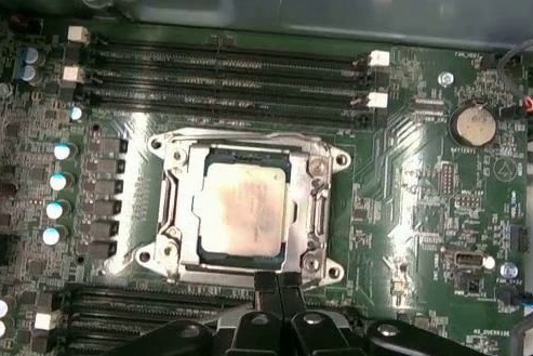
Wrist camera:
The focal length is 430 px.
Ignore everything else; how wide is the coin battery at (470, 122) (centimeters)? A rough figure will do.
My estimate is 2 cm.
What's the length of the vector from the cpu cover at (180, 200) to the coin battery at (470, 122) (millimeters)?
Straight line: 150 mm.
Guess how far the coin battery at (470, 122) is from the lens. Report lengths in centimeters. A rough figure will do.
Somewhere near 21 cm.
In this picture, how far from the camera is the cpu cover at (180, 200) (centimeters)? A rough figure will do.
Close to 21 cm.
